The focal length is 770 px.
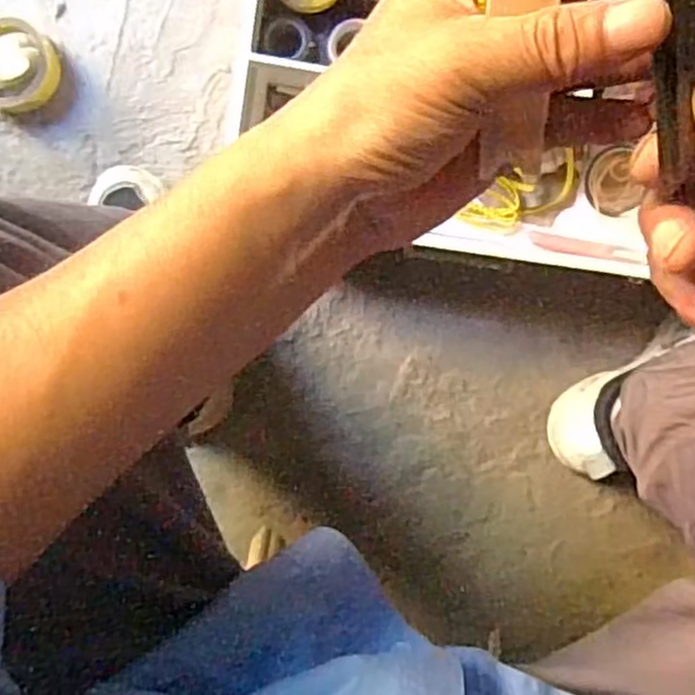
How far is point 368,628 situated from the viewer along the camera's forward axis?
0.459 metres

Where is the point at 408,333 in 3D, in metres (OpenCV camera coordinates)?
(0.066, -0.020, 0.845)

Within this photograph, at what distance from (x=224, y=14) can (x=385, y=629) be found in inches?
25.61

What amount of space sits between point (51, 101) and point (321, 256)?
2.259ft

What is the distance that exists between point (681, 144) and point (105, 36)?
752 mm

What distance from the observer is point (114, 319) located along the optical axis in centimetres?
25.7

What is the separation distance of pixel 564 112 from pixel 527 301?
1.906ft

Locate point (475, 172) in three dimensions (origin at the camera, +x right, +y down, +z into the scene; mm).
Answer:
(47, -66, 280)

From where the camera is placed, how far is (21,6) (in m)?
0.819

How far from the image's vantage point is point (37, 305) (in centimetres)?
26.4

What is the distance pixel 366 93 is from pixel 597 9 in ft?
0.246

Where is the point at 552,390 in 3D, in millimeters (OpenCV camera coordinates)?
(226, 42, 866)

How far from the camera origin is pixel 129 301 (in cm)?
25.7

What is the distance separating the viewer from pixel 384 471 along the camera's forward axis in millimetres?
857

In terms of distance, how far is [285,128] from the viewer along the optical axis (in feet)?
0.828

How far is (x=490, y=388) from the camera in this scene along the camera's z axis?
862 millimetres

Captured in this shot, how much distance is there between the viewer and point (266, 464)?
2.793ft
